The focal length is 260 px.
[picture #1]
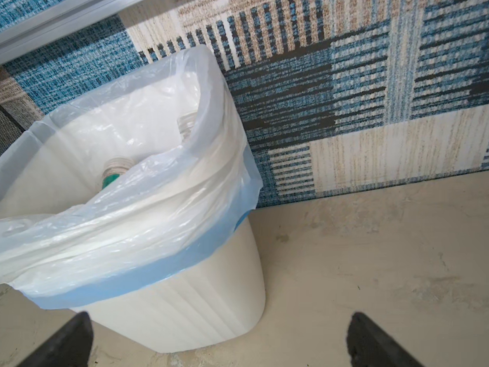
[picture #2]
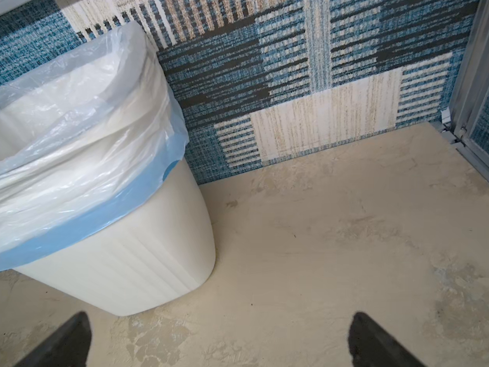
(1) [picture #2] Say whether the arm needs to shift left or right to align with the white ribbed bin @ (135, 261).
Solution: Left.
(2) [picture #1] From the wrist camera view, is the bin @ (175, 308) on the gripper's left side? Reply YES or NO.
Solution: YES.
